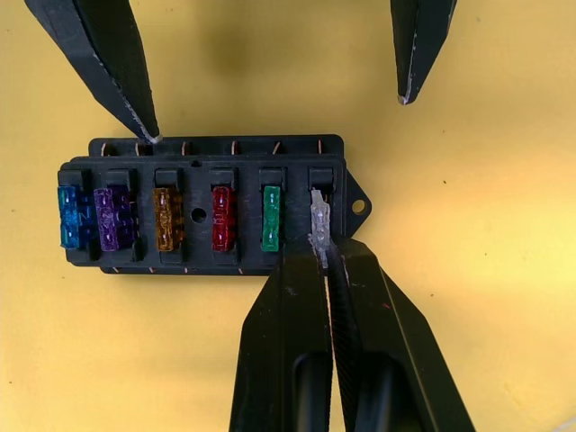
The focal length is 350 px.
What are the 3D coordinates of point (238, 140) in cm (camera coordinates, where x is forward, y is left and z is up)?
(12.9, 1.8, 2.7)

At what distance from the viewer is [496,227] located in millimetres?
137

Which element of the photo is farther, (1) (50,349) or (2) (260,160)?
(1) (50,349)

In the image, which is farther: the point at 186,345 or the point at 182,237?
the point at 186,345

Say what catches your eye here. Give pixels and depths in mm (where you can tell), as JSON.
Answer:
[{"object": "greyish clear fuse", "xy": [317, 226]}, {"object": "fuse box", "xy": [193, 153], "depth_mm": 131}]

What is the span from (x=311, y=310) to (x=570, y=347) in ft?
0.465

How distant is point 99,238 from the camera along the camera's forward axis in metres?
0.122

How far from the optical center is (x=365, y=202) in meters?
0.133

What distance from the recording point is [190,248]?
122mm

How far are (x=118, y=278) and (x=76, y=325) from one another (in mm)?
29

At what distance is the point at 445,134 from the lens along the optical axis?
130mm

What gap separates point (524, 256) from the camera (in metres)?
0.138

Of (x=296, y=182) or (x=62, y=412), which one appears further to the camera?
(x=62, y=412)

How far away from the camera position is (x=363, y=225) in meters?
0.137

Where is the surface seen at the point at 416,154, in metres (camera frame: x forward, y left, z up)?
(0.132, -0.048, 0.023)

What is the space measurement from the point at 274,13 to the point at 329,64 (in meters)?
0.027

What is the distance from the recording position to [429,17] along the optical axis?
83 mm

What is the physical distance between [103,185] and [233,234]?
0.049 m
